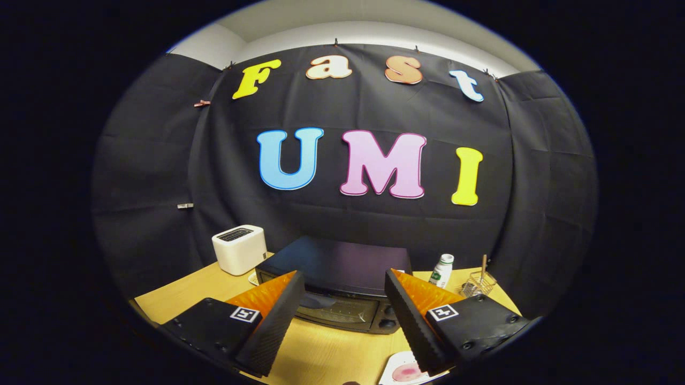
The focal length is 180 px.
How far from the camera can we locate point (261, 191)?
2.481 ft

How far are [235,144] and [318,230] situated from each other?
2.187 feet

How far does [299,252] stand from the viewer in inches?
15.45

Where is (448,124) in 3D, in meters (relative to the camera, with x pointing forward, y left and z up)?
(0.656, -0.476, 0.404)

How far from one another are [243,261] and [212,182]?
1.975 ft

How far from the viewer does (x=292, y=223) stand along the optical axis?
2.473 feet

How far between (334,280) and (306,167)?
0.567 m

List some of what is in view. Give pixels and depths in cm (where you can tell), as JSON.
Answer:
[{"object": "white pop-up toaster", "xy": [240, 248], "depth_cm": 48.2}, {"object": "wire basket", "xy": [478, 283]}, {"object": "white plate", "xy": [404, 371]}, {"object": "wooden table", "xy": [321, 353]}, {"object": "small white bottle", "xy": [441, 270], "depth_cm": 38.2}, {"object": "dark toaster oven", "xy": [337, 278], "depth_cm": 29.2}]

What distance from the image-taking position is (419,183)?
2.283ft

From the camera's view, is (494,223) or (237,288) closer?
(237,288)

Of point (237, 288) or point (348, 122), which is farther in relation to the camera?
point (348, 122)

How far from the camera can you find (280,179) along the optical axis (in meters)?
0.735

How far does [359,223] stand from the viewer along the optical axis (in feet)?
2.399

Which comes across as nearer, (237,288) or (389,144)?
(237,288)

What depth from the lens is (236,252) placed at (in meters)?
0.468

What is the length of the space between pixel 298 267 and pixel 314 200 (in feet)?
1.448

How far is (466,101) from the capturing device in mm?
628

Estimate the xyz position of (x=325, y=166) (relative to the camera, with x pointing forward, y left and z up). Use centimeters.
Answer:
(71.7, 9.3, 15.8)
